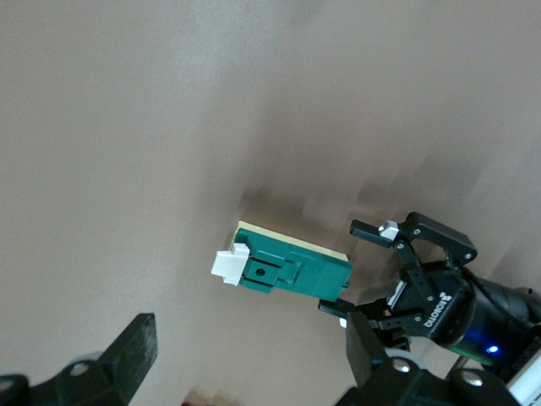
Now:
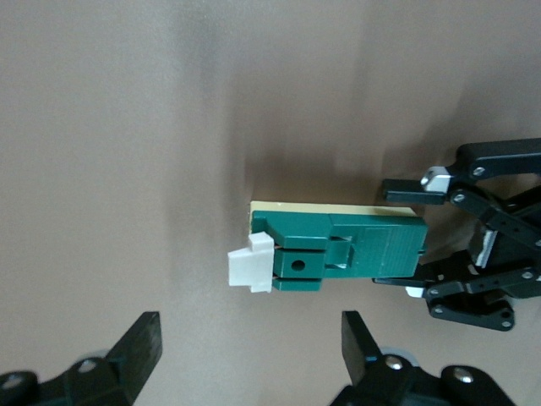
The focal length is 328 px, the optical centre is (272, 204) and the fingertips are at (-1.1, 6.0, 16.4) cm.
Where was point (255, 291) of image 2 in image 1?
[226, 282]
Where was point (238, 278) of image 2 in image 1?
[218, 270]
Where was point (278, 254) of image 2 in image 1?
[249, 261]
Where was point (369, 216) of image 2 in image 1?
[316, 252]
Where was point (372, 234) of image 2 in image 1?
[314, 265]
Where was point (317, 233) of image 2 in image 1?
[278, 254]
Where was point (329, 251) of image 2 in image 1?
[283, 268]
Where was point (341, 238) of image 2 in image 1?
[294, 262]
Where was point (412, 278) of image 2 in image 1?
[337, 307]
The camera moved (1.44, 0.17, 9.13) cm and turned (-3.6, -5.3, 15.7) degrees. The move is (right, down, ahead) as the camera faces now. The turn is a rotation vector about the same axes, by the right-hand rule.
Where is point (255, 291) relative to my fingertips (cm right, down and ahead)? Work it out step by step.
Same point in image 1: (226, 282)
Lens distortion: small
Corrected for the turn = (226, 282) rotated by (3.6, 5.3, -15.7) degrees = (276, 266)
Disparity in y = 266 - 291 = -25 px
Pixels from centre = 266 - 204 = 62 px
Depth = (focal length * move down - pixels from centre * move ahead) / disparity = (328 * 0.17 - 62 * 9.13) / (-25) = (55.76 - 566.06) / (-25) = -510.3 / (-25) = 20.4 cm
Right of the camera = (x - centre x) * depth / focal length = (255 - 272) * 20.4 / 328 = -1.1 cm
Down from the camera = (y - centre y) * depth / focal length = (291 - 204) * 20.4 / 328 = 5.4 cm
From the fingertips = (right, down, depth) - fingertips = (-1.1, 5.4, 20.4) - (-1.1, 6.0, 16.4) = (0.0, -0.6, 4.0) cm
Between the fingers? no
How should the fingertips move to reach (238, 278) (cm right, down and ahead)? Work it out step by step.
Same point in image 1: (218, 270)
Lens distortion: small
Corrected for the turn = (218, 270) rotated by (3.6, 5.3, -15.7) degrees = (265, 256)
Disparity in x = 265 - 238 = 27 px
Pixels from centre = 265 - 272 = -7 px
Depth = (focal length * move right - pixels from centre * move ahead) / disparity = (328 * 1.44 - (-7) * 9.13) / 27 = (472.32 - (-63.91)) / 27 = 536.23 / 27 = 19.9 cm
Right of the camera = (x - centre x) * depth / focal length = (238 - 272) * 19.9 / 328 = -2.1 cm
Down from the camera = (y - centre y) * depth / focal length = (278 - 204) * 19.9 / 328 = 4.5 cm
From the fingertips = (right, down, depth) - fingertips = (-2.1, 4.5, 19.9) - (-1.1, 6.0, 16.4) = (-1.0, -1.5, 3.5) cm
Between the fingers? no
